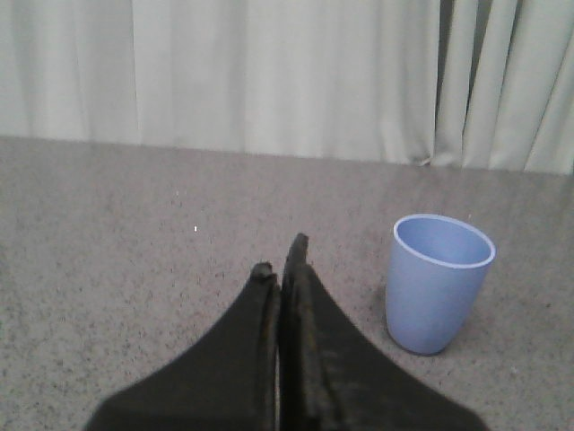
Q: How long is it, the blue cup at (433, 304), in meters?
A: Best guess, 0.120 m.
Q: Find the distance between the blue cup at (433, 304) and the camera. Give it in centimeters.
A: Estimated at 34.8 cm.
